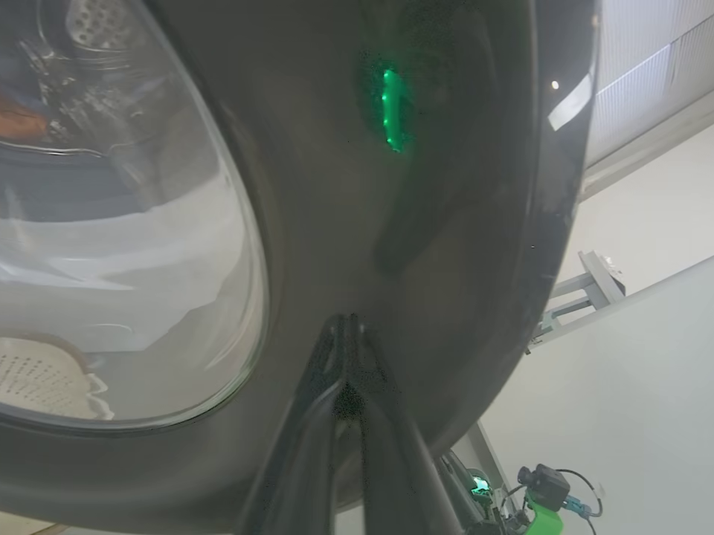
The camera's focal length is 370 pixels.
Q: If you measured straight from the spot at (585, 357) to the spot at (632, 354) with a ruler, what would you get? Use inches. A rough figure will do.
A: 5
Q: How much distance separates the camera from the spot at (655, 380)? Use inches. A rough figure will do.
A: 44
Q: Could you figure out which of the spot at (585, 357) and the spot at (696, 358) is farther away?
A: spot at (585, 357)
